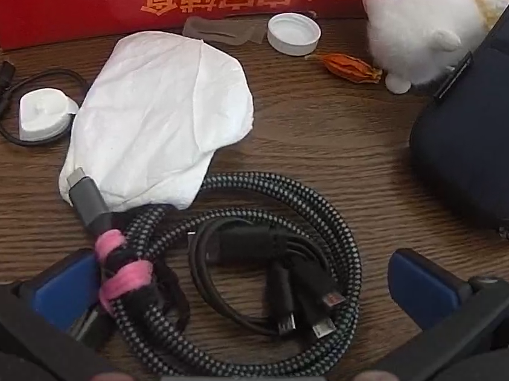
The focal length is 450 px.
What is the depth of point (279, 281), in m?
0.157
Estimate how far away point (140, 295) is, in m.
0.137
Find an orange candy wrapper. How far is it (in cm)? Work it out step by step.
Location: (348, 67)
Opposite edges: (316, 57), (380, 78)
Span in the image = sqrt((380 - 316)^2 + (78 - 57)^2) = 67 px
True span ≈ 3.7 cm
Distance from the camera = focal length * true span / span in the image = 450 * 3.7 / 67 = 24.9 cm
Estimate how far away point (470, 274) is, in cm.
17.3
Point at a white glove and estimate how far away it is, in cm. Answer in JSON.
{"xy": [158, 114], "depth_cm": 19.2}
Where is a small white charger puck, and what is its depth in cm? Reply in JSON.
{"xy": [43, 114], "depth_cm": 19.3}
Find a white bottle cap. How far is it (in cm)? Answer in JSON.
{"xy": [293, 34], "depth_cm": 24.9}
